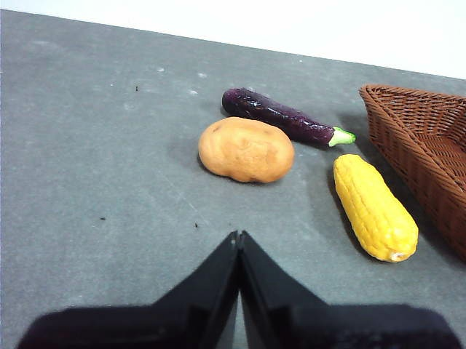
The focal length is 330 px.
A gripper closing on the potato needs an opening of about 2.4 inches.
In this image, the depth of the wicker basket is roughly 18.8 inches.
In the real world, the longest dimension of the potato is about 3.6 inches.
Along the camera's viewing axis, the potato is 11.8 inches out.
